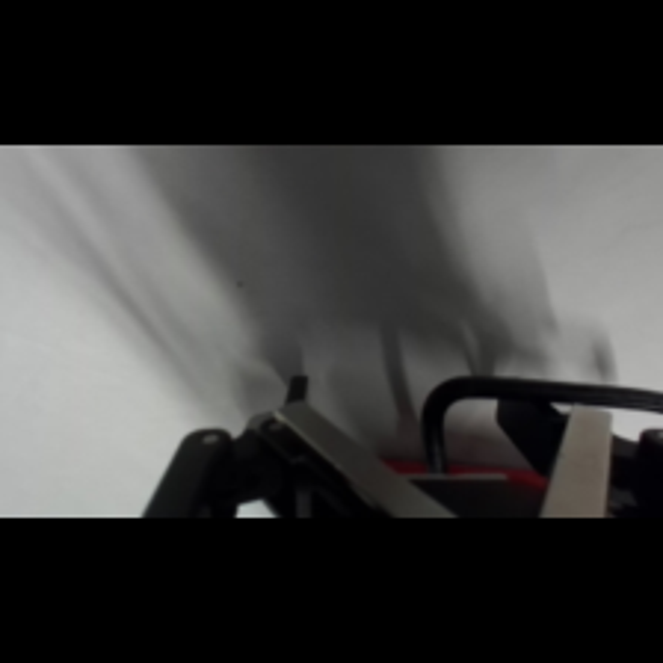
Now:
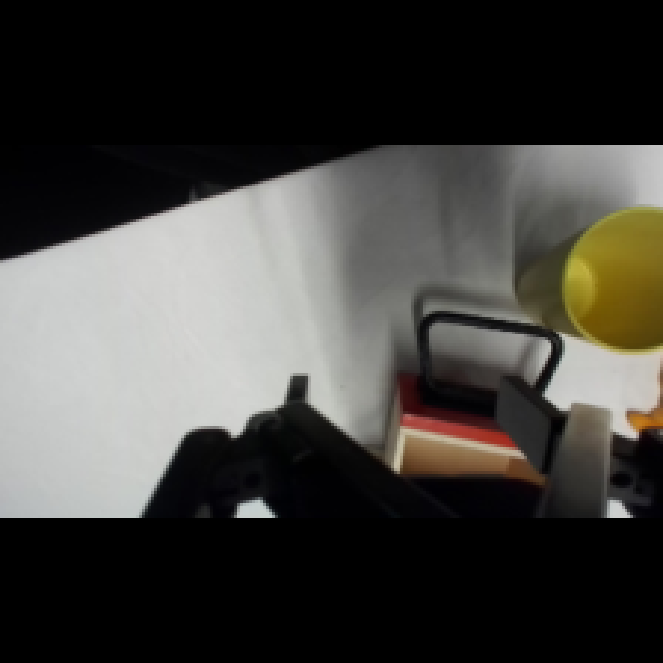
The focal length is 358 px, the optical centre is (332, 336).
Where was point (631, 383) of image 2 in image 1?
out of view
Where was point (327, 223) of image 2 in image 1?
out of view
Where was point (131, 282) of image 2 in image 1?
out of view
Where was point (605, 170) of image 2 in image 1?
out of view
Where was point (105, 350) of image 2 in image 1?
out of view
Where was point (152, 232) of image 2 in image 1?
out of view
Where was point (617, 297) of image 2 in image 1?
out of view
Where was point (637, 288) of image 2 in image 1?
out of view
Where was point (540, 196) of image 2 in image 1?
out of view
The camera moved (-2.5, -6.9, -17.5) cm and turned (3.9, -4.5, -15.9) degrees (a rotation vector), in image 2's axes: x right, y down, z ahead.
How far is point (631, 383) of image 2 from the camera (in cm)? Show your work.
In image 1: out of view, so can't triangulate
Depth ≈ 29.0 cm
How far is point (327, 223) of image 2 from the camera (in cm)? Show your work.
In image 1: out of view, so can't triangulate
Depth ≈ 28.6 cm
